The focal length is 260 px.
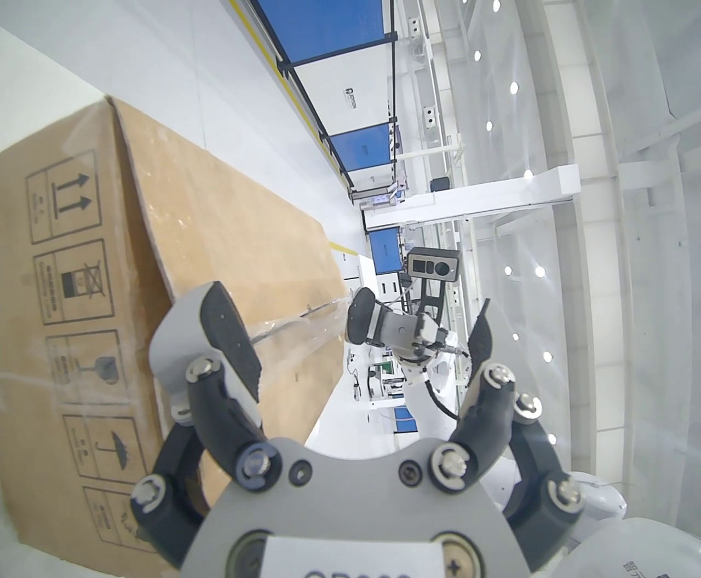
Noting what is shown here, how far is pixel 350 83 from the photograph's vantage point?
8.931 ft

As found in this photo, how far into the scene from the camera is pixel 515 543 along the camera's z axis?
0.05 meters

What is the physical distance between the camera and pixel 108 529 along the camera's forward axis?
4.60 inches

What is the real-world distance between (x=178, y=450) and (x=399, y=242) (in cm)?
645.7

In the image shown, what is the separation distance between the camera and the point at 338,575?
0.143 ft

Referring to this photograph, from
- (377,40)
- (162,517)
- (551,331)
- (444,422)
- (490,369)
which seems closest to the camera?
(162,517)

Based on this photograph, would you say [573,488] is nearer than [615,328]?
Yes

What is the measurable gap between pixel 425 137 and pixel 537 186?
2.61 metres

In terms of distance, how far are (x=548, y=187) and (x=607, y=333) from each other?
8.657 feet

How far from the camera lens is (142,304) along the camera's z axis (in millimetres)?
105

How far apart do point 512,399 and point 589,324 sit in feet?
18.93

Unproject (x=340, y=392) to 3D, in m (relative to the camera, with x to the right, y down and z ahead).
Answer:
(-0.212, 1.283, 3.215)

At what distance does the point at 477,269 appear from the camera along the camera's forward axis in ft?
21.11

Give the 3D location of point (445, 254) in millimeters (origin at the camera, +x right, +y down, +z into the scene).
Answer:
(108, -42, 322)

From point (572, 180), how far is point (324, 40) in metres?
4.20

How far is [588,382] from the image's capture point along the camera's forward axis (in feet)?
14.75

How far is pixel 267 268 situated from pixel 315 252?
12.0 cm

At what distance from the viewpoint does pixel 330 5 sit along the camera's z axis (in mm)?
1868

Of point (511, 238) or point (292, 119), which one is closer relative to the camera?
point (292, 119)

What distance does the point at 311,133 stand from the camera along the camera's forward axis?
3.26 metres

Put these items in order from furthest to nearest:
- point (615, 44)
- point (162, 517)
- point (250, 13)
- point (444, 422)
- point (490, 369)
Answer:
point (615, 44) > point (250, 13) > point (444, 422) > point (490, 369) > point (162, 517)

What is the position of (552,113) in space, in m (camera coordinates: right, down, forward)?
(3.433, -3.101, 4.354)

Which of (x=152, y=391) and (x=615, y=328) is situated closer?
(x=152, y=391)
